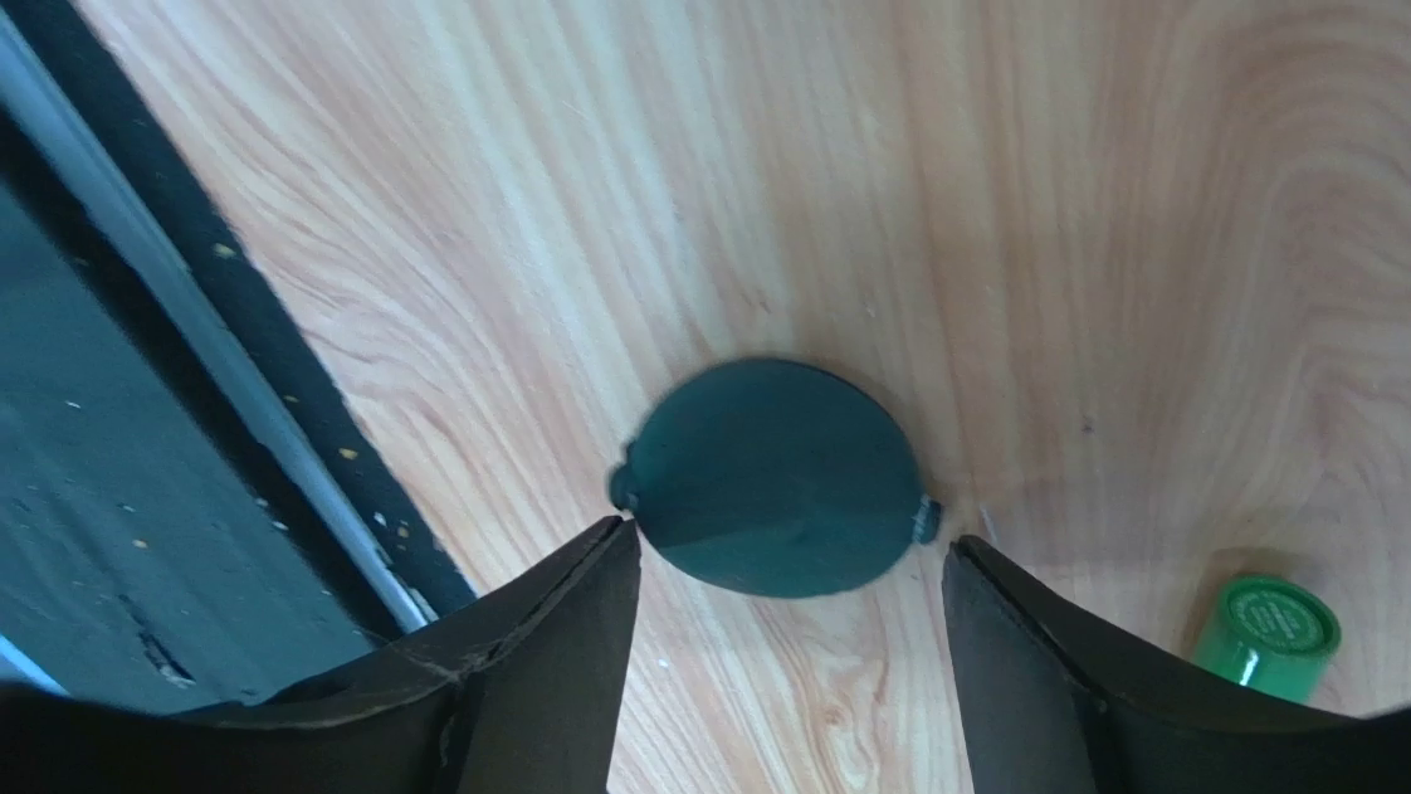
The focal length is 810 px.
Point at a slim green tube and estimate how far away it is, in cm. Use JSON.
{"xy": [1270, 637], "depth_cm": 14.0}
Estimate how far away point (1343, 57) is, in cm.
9.6
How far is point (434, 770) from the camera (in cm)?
6.6
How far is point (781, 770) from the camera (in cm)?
20.4
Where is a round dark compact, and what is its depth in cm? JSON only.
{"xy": [775, 478], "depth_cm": 14.4}
